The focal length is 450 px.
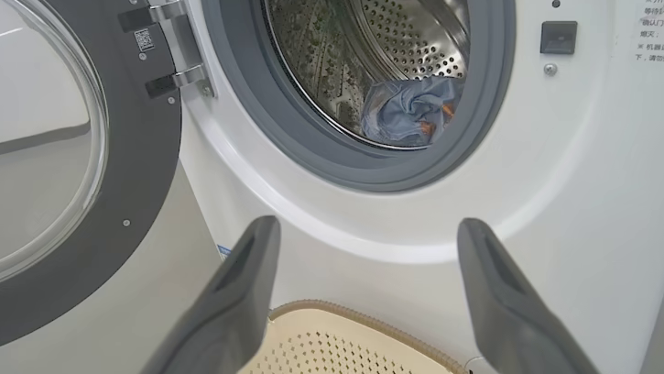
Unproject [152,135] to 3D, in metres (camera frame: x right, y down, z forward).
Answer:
(-0.204, -0.059, 0.524)

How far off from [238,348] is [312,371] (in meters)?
0.58

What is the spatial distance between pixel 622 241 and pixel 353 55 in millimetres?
557

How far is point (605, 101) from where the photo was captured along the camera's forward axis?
27.9 centimetres

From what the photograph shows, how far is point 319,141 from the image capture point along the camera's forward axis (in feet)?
1.74

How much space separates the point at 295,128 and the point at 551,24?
0.31 meters

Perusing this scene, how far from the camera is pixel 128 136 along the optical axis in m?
0.51

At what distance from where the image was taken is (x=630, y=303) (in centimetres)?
33.9

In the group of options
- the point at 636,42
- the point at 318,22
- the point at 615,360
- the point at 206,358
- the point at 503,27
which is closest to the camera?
the point at 206,358

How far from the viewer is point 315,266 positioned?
0.58m

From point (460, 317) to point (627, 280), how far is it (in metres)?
0.18

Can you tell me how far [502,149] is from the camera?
0.36 meters

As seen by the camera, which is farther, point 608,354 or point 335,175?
point 335,175

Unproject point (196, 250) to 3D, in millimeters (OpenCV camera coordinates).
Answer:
(-264, 124, 889)

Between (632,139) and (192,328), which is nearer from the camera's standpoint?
(192,328)

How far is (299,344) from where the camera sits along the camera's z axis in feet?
1.95

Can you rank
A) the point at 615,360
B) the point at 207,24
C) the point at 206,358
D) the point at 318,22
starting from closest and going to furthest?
the point at 206,358
the point at 615,360
the point at 207,24
the point at 318,22

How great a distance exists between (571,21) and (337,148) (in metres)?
0.29

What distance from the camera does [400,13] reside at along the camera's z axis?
0.74m

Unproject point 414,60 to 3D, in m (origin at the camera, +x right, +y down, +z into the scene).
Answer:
(0.141, -0.219, 0.773)

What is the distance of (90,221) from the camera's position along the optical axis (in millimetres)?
511

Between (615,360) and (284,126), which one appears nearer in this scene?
(615,360)

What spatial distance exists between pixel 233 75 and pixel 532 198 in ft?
1.13
